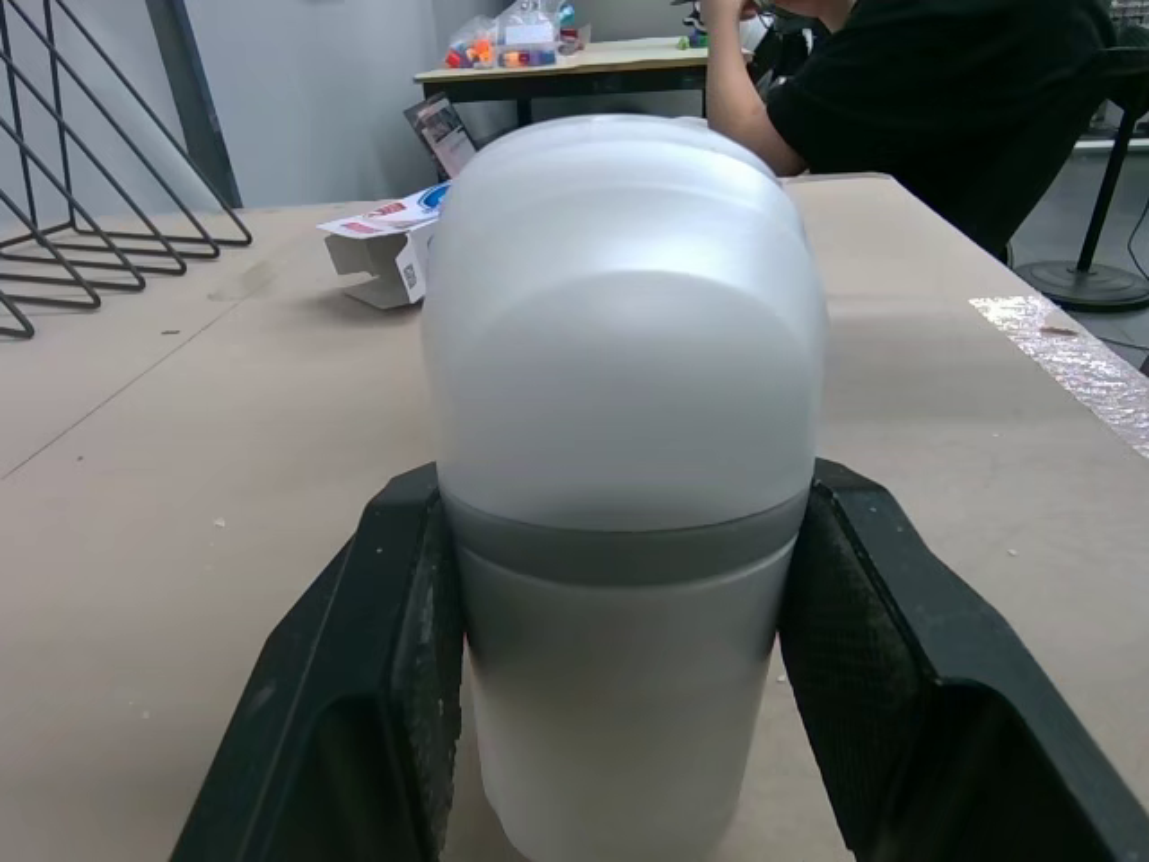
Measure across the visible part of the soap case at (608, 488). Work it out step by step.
True span ≈ 3.9 cm
Edge pixels: (438, 488), (810, 488)
Apparent span = 810 - 438 = 372 px
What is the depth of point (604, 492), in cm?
6.5
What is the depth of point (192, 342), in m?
0.328
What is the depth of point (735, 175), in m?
0.074
